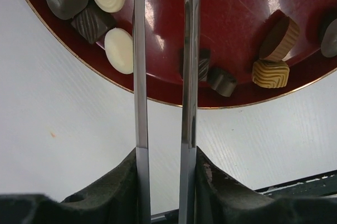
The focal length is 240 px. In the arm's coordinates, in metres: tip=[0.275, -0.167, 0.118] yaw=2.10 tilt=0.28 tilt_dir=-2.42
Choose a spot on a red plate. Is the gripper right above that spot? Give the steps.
Red plate: pixel (242, 17)
Spot straight below the gripper: (173, 76)
Offset right in the image ≈ 0.058 m
Offset up in the image ≈ 0.055 m
Image right, in the arm's axes = (cos(yaw), sin(yaw)) = (cos(2.10), sin(2.10)) = (-0.505, 0.863)
Image up, in the arm's axes = (-sin(yaw), cos(yaw)) = (-0.863, -0.505)
Move = offset right · image right + offset up · image up = 0.058 · (-0.505, 0.863) + 0.055 · (-0.863, -0.505) = (-0.077, 0.022) m
Target = tip + move = (0.275, -0.167) + (-0.077, 0.022) = (0.198, -0.145) m
Length of the move = √((-0.077)² + 0.022²) = 0.080 m
Lined up (within 0.02 m)? 0.080 ≥ 0.02, so no
